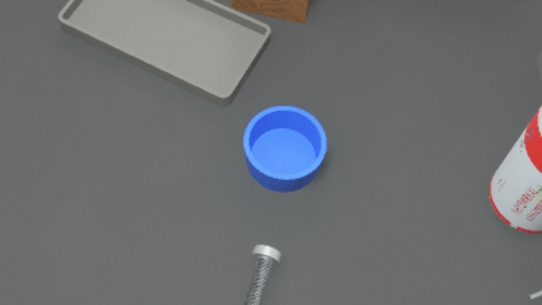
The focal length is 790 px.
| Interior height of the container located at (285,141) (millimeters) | 24 |
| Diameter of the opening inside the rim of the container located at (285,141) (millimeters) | 50 |
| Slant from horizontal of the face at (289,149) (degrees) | 0 |
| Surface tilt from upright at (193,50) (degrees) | 90 |
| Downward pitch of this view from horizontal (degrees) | 63 |
